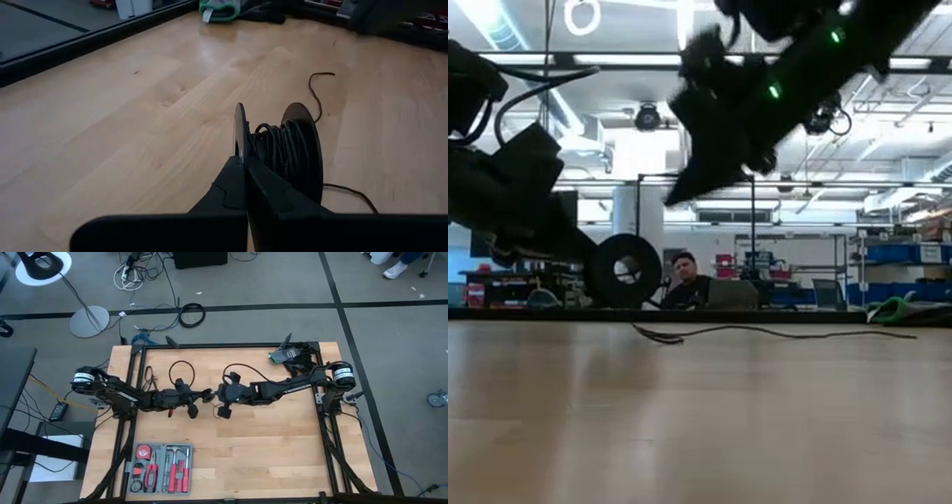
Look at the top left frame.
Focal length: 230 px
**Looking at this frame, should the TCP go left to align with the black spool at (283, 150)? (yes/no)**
No.

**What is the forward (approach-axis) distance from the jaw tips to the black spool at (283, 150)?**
Approx. 0.020 m.

